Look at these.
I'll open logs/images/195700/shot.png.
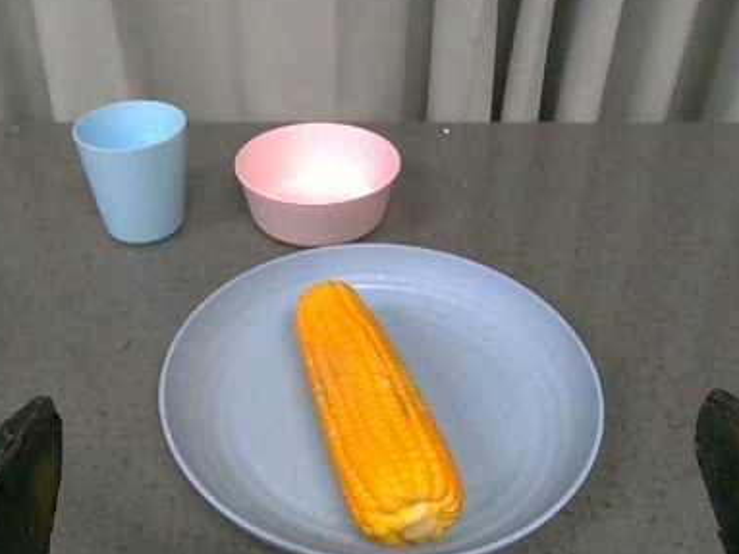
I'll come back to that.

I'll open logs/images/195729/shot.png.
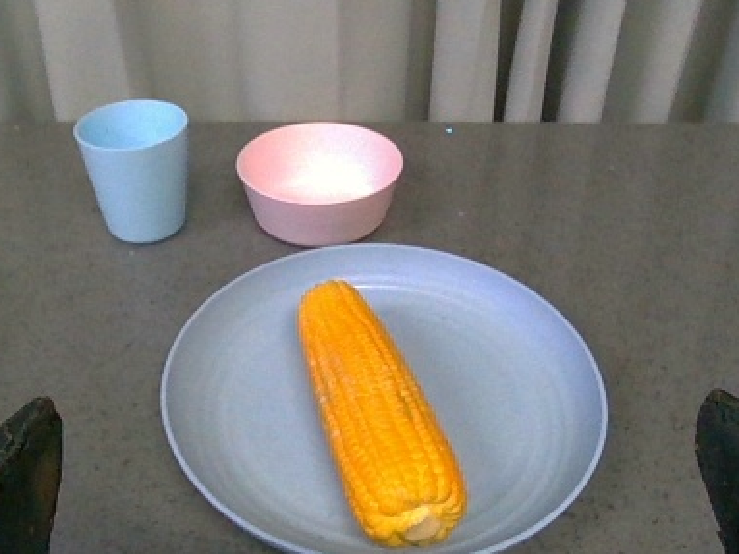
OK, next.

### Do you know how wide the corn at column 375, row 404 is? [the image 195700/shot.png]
Around 0.050 m

